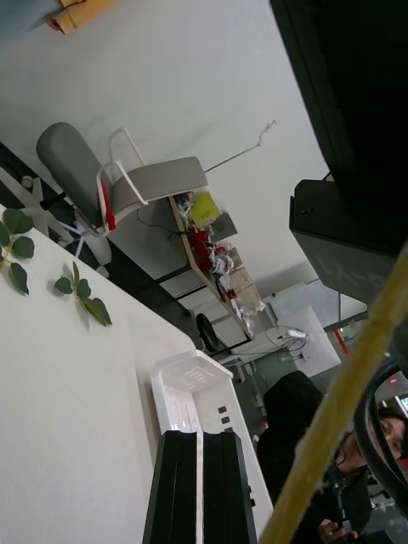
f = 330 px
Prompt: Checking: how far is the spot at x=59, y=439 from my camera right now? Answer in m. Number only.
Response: 0.39

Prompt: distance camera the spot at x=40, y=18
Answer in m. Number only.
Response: 1.30

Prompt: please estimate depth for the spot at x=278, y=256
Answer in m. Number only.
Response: 3.60

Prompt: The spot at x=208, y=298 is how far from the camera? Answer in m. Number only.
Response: 4.08

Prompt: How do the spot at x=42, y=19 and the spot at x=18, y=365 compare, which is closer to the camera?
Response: spot at x=18, y=365

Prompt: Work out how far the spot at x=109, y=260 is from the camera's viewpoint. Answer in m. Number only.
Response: 2.47

